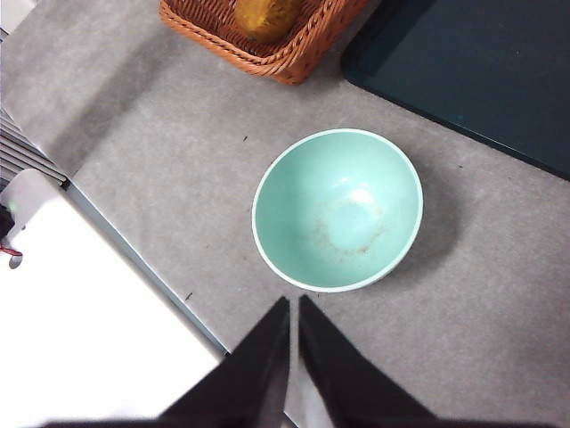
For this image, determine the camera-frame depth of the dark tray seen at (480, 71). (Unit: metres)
The dark tray seen at (480, 71) lies at roughly 0.330 metres from the camera.
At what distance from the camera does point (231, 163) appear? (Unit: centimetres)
Seen from the camera, point (231, 163) lies at a depth of 39.0 centimetres.
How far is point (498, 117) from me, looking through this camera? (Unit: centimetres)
Point (498, 117) lies at roughly 31.1 centimetres from the camera.
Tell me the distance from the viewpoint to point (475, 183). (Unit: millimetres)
Point (475, 183) appears at a camera distance of 303 millimetres.
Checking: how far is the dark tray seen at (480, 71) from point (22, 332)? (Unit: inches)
The distance from the dark tray seen at (480, 71) to point (22, 332) is 19.3 inches.
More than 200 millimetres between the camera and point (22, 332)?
Yes
